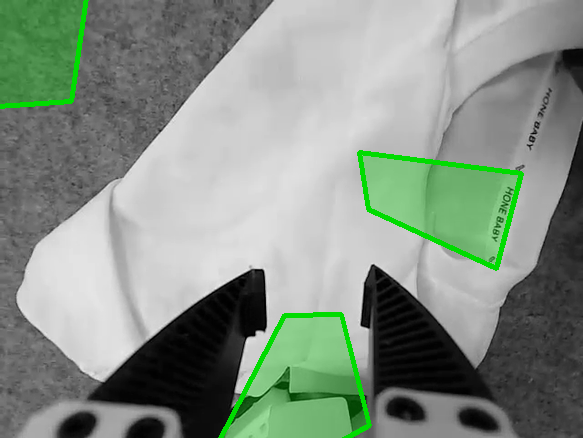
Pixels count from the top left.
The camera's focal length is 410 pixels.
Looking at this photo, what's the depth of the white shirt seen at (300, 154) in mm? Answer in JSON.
{"value_mm": 204}
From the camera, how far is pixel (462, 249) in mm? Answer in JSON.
{"value_mm": 218}
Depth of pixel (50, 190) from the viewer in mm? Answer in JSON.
{"value_mm": 217}
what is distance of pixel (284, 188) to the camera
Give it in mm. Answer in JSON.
{"value_mm": 208}
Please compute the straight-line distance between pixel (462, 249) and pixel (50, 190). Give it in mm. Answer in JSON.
{"value_mm": 219}
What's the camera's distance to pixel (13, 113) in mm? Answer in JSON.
{"value_mm": 206}
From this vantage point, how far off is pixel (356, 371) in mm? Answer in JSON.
{"value_mm": 230}
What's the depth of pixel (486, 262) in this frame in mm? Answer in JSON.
{"value_mm": 220}
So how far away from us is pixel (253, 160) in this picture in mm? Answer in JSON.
{"value_mm": 207}
